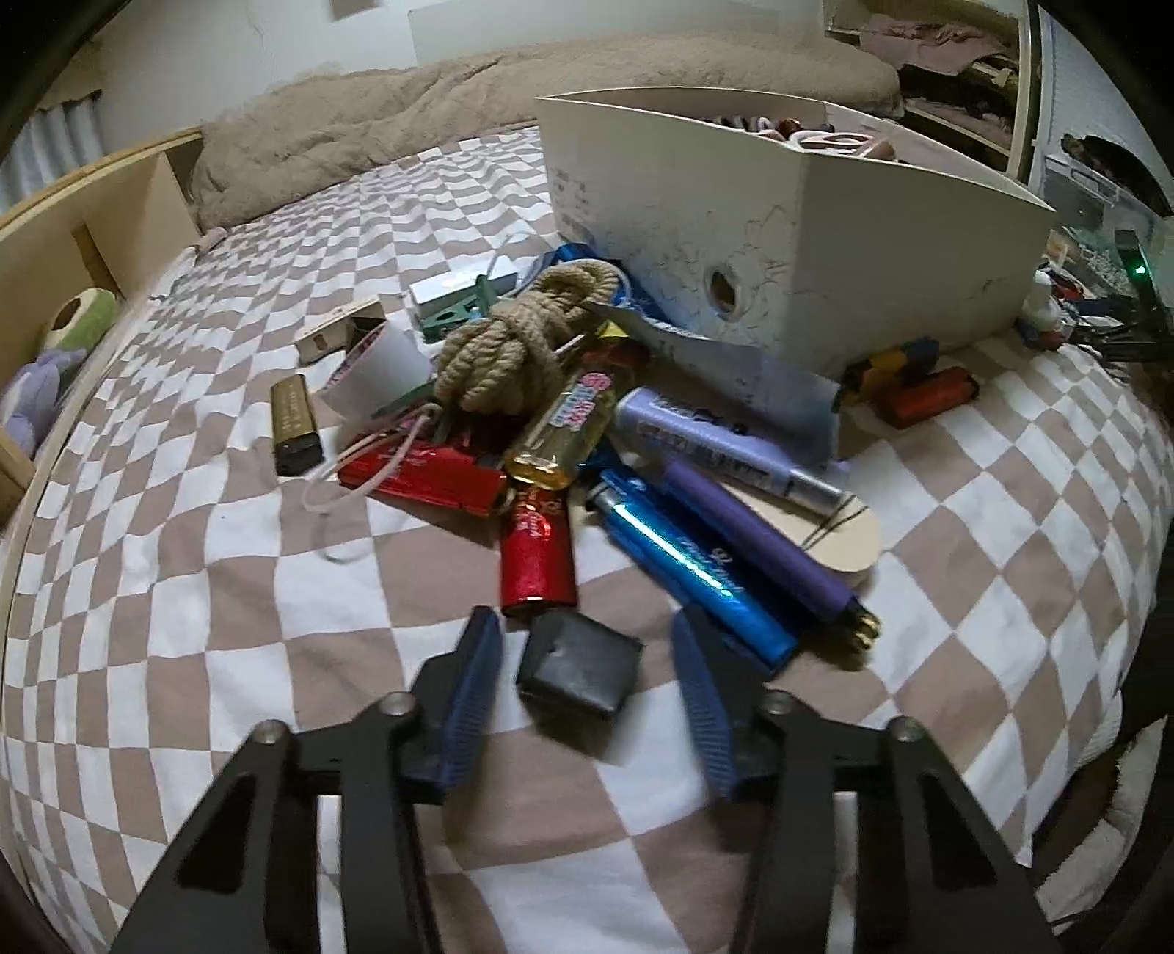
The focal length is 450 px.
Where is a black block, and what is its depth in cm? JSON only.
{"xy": [578, 674], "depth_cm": 9.7}
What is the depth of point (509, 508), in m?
0.138
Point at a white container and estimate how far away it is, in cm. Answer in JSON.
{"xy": [793, 243], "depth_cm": 11.0}
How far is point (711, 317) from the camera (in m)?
0.175
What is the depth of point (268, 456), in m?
0.174
